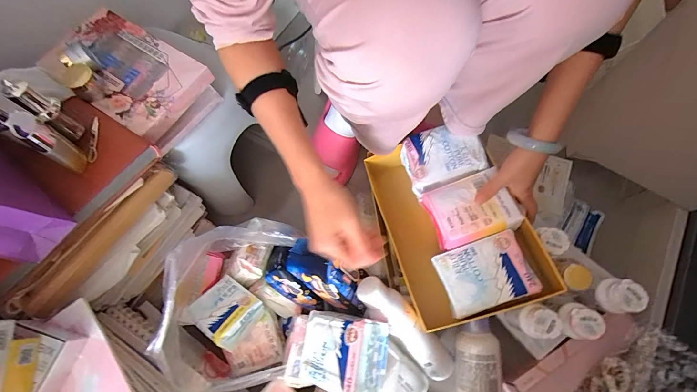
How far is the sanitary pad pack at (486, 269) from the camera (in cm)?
46.8
